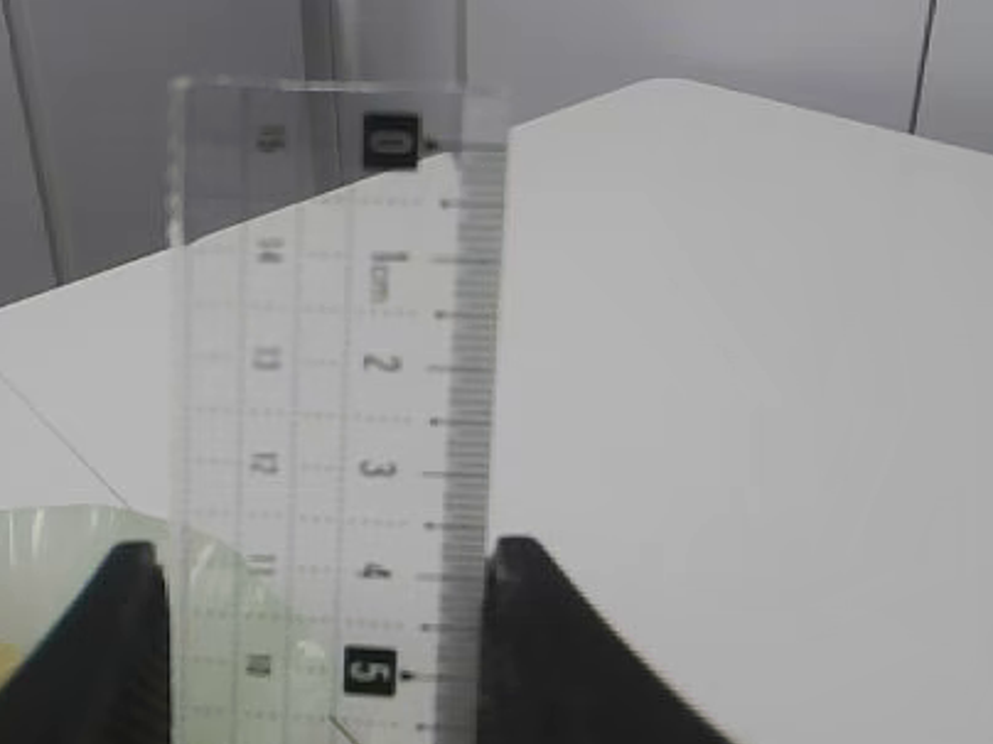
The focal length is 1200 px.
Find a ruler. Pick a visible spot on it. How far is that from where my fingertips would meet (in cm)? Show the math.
Where the fingertips would meet: pixel (318, 574), depth ≈ 12.1 cm
Ruler: pixel (337, 209), depth ≈ 11.1 cm
Forward = object depth - fingertip depth = 11.1 - 12.1 = -1.0 cm
Right of the fingertips ≈ 0.2 cm
Down from the fingertips ≈ -3.6 cm
Distance = √(forward² + right² + down²) = √((-1.0)² + 0.2² + (-3.6)²) = 3.7 cm
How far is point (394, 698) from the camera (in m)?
0.12
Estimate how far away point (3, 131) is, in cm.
110.7
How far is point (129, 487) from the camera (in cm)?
54.1
